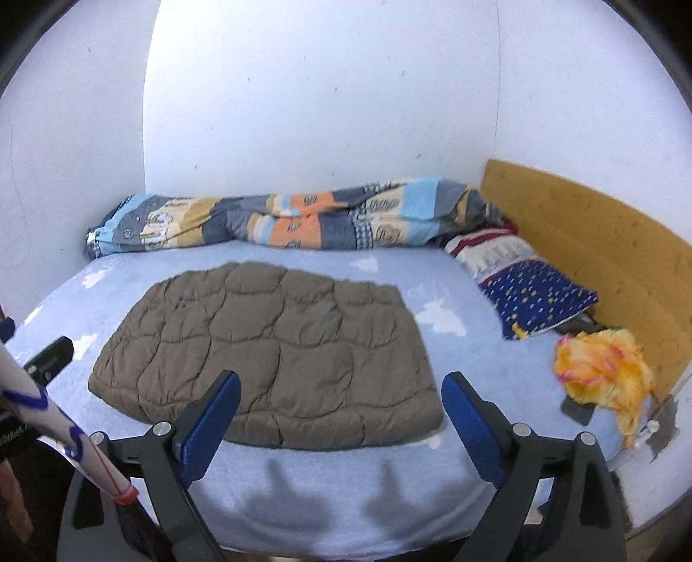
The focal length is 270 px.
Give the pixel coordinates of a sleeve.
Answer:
(26, 389)

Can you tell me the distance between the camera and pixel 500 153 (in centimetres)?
108.2

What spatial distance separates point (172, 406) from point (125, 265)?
0.777 meters

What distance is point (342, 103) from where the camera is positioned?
3.370 ft

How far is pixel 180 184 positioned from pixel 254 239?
785 mm

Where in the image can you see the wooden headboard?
(583,233)

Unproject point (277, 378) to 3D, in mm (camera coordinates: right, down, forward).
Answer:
(-79, 98, 307)

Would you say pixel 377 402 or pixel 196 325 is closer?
pixel 377 402

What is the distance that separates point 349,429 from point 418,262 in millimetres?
674

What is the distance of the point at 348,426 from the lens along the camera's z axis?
28.4 centimetres

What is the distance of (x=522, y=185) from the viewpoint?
35.79 inches

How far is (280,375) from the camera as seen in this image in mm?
309

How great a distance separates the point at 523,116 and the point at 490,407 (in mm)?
1452

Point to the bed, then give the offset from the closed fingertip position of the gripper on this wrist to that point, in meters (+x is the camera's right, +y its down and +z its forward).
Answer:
(432,276), offset (0.274, -0.099, 0.638)

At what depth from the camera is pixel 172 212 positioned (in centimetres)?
88.8

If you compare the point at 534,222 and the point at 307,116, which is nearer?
the point at 534,222

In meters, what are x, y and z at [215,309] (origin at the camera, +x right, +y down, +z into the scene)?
(-0.192, 0.018, 0.371)

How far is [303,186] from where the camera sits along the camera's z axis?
49.27 inches

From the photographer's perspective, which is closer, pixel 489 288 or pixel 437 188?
pixel 489 288

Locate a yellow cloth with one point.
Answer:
[601,371]

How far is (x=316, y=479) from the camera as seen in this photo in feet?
0.903
